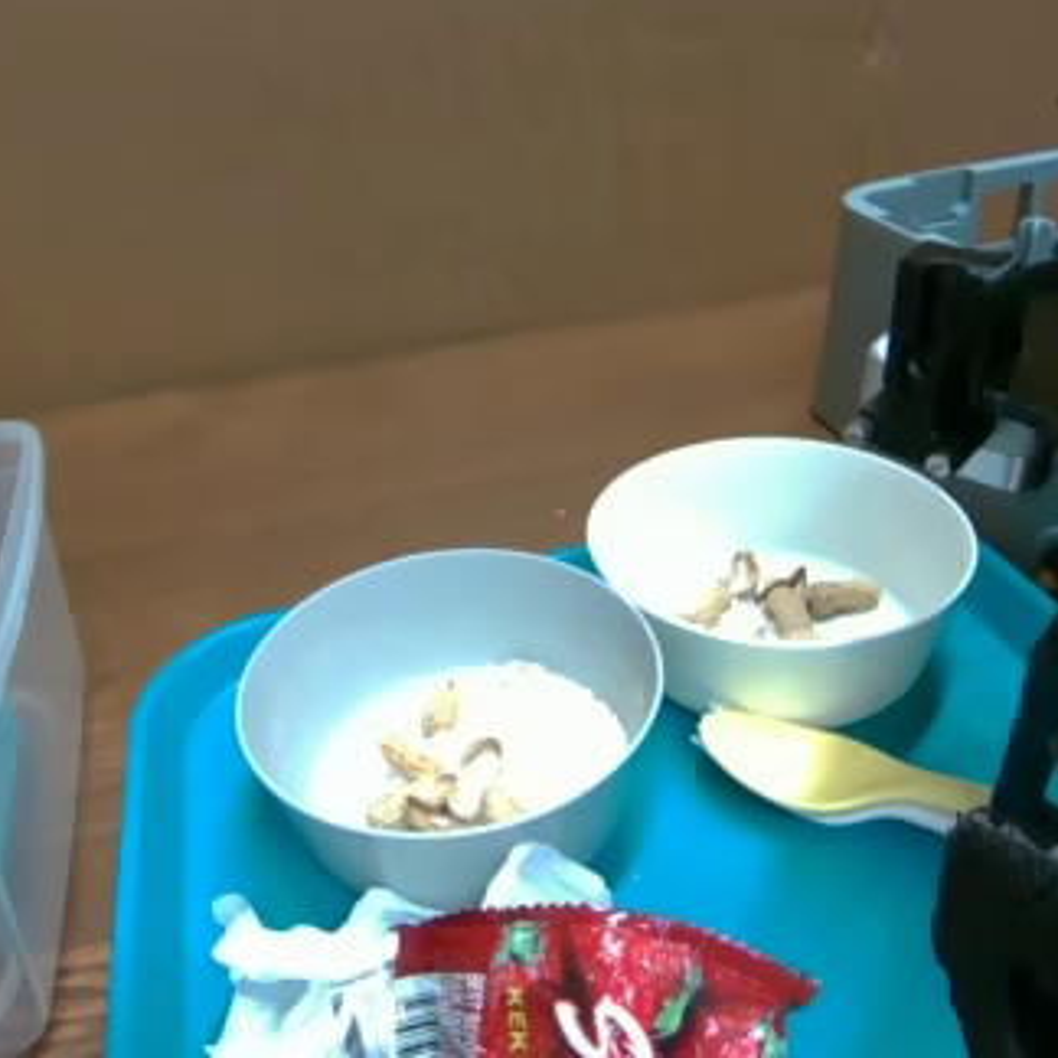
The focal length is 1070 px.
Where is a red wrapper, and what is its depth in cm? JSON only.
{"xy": [540, 981], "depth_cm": 19.3}
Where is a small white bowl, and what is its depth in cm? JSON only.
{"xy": [801, 501], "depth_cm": 39.8}
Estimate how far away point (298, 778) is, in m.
0.312
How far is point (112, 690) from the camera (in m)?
0.387
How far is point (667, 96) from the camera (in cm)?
57.7
